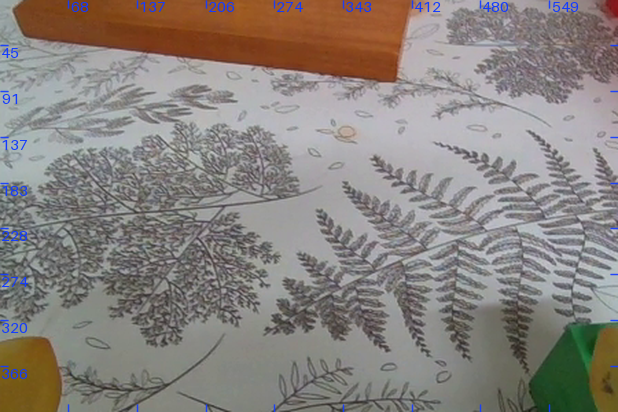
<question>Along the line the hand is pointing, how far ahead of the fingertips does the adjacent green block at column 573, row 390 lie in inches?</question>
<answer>1.1 inches</answer>
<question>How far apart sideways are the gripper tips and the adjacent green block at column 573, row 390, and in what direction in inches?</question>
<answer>right by 2.5 inches</answer>
